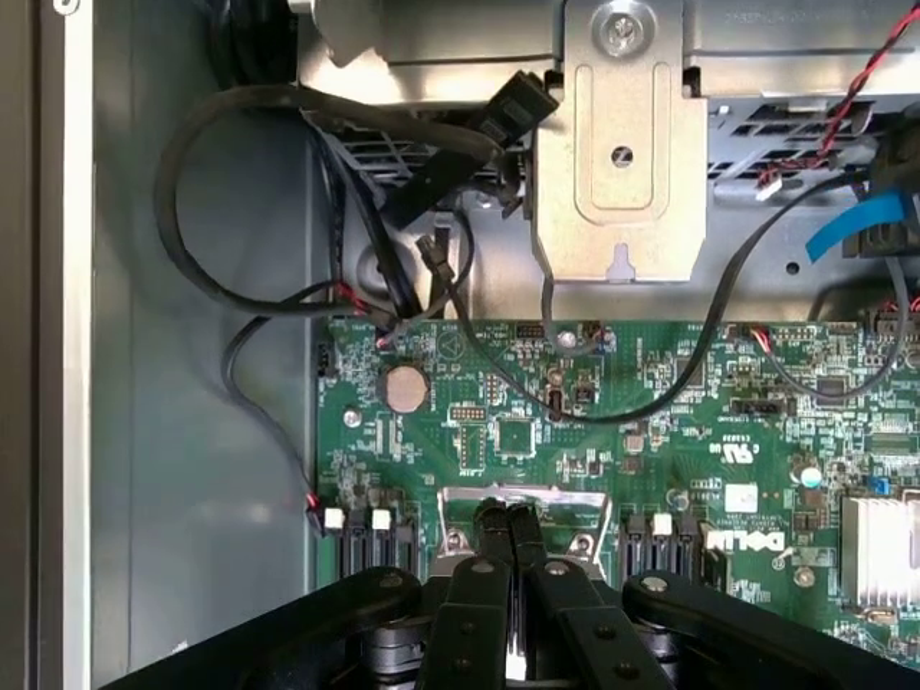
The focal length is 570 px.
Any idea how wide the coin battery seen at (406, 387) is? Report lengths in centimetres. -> approximately 1.8 cm
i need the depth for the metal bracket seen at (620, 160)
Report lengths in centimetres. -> approximately 16.4 cm
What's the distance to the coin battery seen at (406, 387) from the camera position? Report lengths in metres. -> approximately 0.245 m
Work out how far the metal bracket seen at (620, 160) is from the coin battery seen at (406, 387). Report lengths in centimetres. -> approximately 12.9 cm
